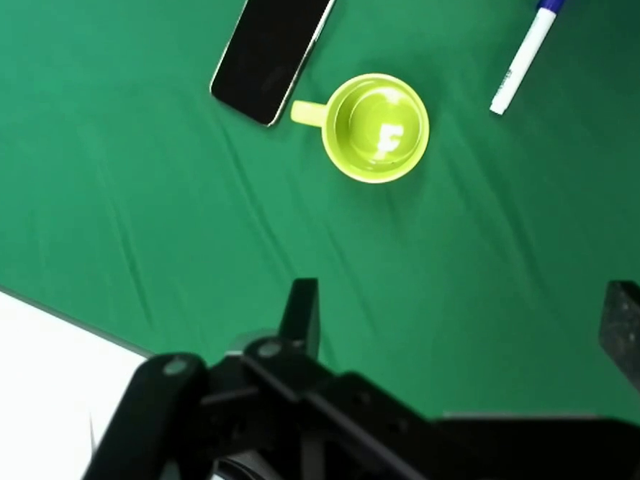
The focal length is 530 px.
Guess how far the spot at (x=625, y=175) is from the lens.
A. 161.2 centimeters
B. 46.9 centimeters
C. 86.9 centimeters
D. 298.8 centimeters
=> B. 46.9 centimeters
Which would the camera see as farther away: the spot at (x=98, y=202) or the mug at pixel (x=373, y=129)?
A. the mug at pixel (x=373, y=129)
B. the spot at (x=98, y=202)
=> B. the spot at (x=98, y=202)
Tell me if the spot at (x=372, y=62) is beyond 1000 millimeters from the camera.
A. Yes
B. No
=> B. No
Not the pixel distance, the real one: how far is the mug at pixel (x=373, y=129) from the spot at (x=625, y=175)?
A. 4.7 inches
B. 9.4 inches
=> B. 9.4 inches
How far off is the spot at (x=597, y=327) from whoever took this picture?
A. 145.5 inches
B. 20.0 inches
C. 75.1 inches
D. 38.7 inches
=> B. 20.0 inches
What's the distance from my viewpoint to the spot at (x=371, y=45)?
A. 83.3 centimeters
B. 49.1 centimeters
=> B. 49.1 centimeters
